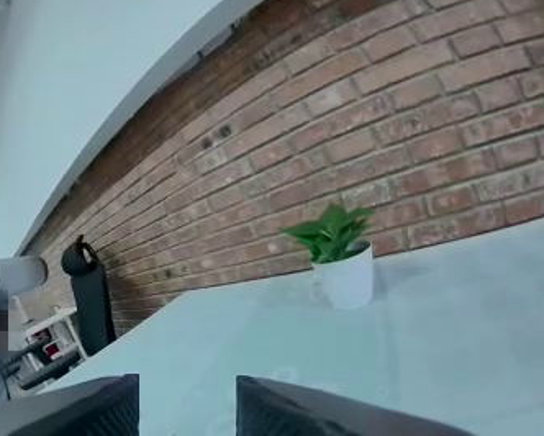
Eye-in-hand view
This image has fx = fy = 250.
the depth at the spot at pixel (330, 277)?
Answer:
0.425 meters
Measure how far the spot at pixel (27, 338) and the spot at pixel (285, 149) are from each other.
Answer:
1.830 meters
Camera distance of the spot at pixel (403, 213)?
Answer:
0.586 meters
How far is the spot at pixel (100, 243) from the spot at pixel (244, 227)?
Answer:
0.834 meters
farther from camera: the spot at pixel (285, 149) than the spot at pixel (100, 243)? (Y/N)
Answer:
N
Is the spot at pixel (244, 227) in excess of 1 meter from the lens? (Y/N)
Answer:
N
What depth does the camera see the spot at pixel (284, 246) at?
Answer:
0.707 meters
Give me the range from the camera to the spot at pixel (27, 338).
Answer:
0.942 meters
